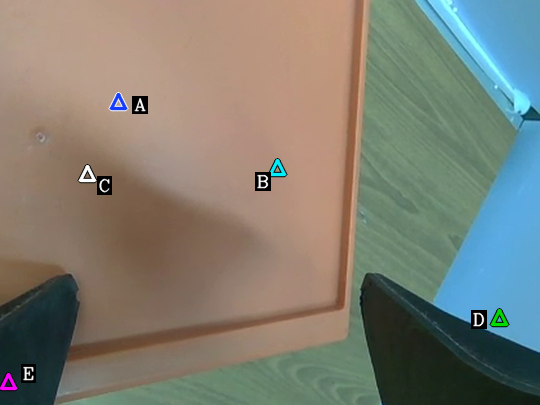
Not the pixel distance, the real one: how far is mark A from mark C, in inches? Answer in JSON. {"answer_in": 1}
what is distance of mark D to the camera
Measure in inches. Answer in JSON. {"answer_in": 18}
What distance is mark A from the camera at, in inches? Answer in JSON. {"answer_in": 6}
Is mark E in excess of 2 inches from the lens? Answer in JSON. {"answer": true}
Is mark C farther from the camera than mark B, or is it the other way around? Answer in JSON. {"answer": "mark B"}
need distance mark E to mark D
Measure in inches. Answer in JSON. {"answer_in": 18}
